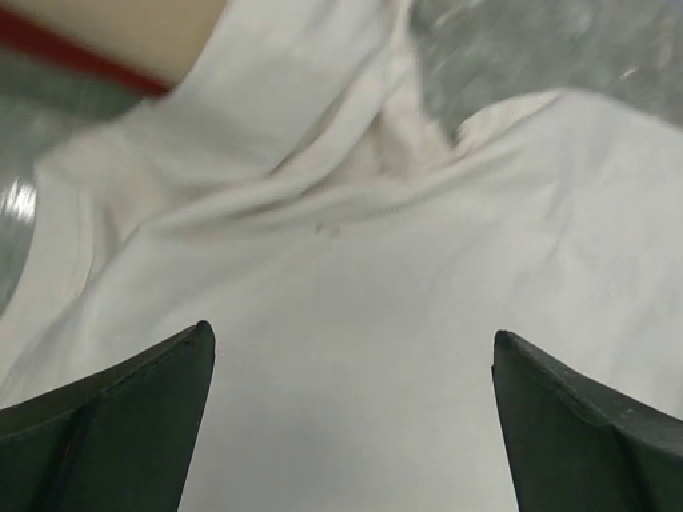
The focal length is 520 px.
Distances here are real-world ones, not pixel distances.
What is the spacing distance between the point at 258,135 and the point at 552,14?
0.300 metres

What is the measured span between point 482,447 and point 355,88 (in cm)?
25.6

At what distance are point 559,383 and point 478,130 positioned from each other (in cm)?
31.3

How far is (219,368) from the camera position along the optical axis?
0.990 ft

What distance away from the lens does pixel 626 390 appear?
417 mm

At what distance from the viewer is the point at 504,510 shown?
364 millimetres

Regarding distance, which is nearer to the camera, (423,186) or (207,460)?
(207,460)

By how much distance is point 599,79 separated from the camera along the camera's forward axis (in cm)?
43.2

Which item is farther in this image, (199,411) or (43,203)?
(43,203)

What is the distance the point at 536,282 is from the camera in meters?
0.391

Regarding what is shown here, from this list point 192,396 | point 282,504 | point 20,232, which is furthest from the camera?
point 282,504

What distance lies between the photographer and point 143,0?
215 millimetres

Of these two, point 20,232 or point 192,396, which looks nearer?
point 192,396

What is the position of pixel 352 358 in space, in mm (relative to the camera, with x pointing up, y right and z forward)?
(-65, 8, 332)

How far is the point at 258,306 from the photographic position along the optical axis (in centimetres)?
31.4

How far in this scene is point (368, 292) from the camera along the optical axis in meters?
0.341

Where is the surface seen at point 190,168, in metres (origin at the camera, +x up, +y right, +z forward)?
(0.049, -0.085, 0.302)

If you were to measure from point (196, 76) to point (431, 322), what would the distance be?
0.704 ft

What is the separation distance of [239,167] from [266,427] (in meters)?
0.151

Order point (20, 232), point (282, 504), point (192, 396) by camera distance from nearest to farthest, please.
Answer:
point (192, 396)
point (20, 232)
point (282, 504)

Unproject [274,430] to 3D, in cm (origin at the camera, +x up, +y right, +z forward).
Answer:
(-10.4, -4.0, 31.0)

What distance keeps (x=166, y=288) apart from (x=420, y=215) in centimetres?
17.1

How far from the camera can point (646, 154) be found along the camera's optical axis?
0.446 meters
